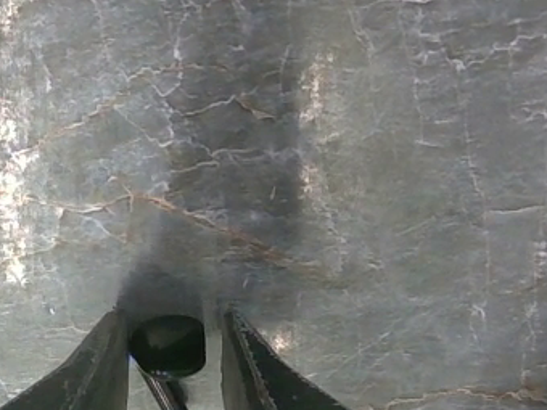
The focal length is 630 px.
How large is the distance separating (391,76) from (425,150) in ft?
0.058

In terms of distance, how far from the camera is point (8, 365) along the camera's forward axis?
0.489 feet

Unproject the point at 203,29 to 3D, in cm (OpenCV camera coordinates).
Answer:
(-1.4, -3.5, 12.7)

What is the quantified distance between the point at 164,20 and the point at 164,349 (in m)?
0.075

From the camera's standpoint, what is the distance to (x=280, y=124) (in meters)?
0.135

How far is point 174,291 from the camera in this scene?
0.480 feet

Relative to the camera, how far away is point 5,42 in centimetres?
12.4

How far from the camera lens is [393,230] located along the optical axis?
0.146m

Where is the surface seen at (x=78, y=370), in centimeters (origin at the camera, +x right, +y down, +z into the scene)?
(-3.2, 2.8, 10.0)

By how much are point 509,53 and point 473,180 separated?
27mm

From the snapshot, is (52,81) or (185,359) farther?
(185,359)

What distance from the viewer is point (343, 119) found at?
136mm

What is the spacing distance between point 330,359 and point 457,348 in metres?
0.031

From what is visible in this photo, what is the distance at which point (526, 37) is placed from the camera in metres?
0.134

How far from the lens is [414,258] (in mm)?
149

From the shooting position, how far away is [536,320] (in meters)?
0.157

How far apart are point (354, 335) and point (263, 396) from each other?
6.5 centimetres

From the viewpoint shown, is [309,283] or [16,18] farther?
[309,283]

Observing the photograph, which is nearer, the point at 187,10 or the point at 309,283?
the point at 187,10

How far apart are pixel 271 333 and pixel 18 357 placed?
0.063 m

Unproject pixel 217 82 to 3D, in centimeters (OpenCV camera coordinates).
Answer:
(-1.2, -2.5, 13.1)
